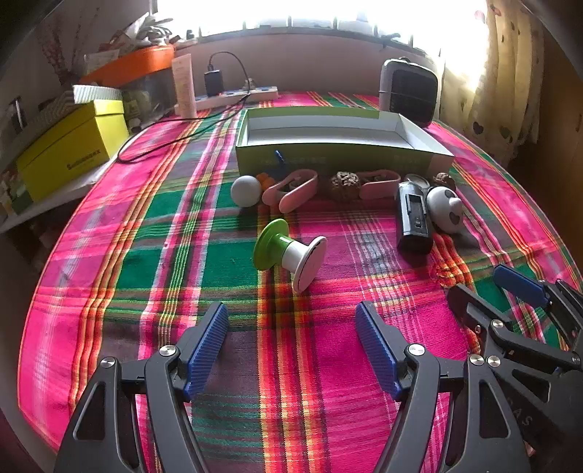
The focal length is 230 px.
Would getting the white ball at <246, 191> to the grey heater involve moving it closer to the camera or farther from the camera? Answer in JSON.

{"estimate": "farther"}

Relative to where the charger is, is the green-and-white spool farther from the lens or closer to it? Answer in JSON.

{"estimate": "closer"}

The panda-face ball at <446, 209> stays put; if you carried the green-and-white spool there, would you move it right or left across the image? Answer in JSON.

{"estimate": "right"}

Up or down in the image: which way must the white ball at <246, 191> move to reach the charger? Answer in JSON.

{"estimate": "up"}

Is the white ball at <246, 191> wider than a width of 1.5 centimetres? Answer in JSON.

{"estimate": true}

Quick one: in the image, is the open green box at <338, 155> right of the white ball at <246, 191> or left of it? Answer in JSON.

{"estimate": "right"}

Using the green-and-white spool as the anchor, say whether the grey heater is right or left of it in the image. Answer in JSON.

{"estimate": "right"}

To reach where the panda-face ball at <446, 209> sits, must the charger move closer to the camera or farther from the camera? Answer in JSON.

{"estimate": "closer"}

